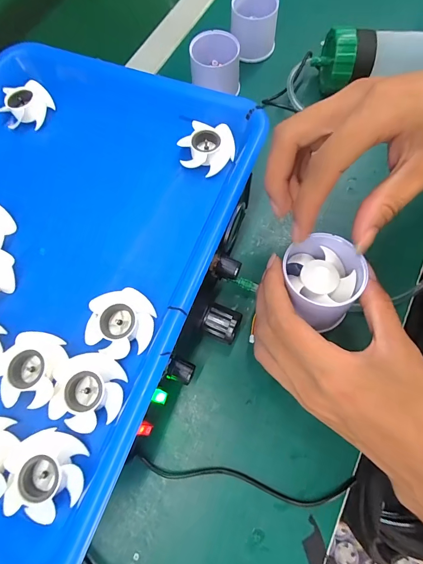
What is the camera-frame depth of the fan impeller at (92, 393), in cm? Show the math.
Opposite edges: (87, 353), (87, 434)
Actual size across the line of sight ≈ 4.9 cm
Size in the image = 434 − 353 = 81 px
Focal length ≈ 330 px
Depth = focal length × actual size / size in the image = 330 × 4.9 / 81 = 20.0 cm
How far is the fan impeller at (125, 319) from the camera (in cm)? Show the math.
Opposite edges: (86, 325), (154, 325)
Actual size across the line of sight ≈ 4.5 cm
Size in the image = 154 − 86 = 68 px
Depth = focal length × actual size / size in the image = 330 × 4.5 / 68 = 21.8 cm
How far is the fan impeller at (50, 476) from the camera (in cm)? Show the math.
Opposite edges: (46, 429), (46, 525)
Actual size across the line of sight ≈ 5.5 cm
Size in the image = 525 − 429 = 96 px
Depth = focal length × actual size / size in the image = 330 × 5.5 / 96 = 18.9 cm
